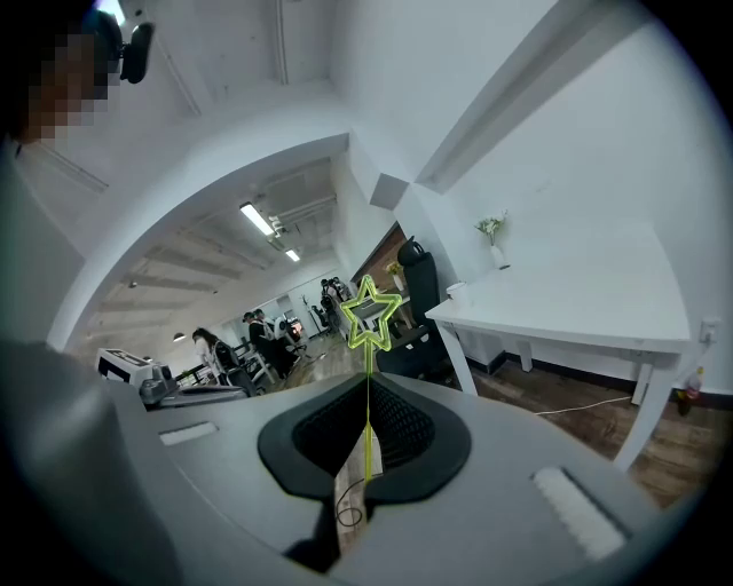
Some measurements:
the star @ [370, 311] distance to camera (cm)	163.1
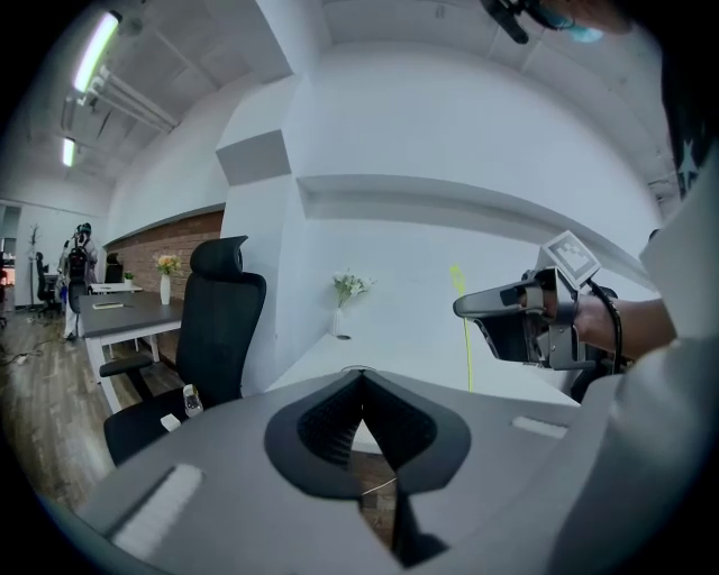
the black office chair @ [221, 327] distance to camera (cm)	48.8
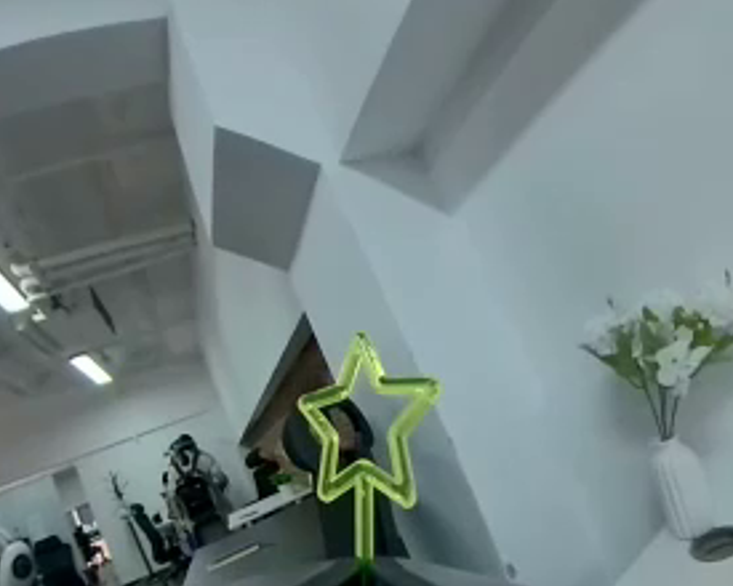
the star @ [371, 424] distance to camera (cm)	72.2
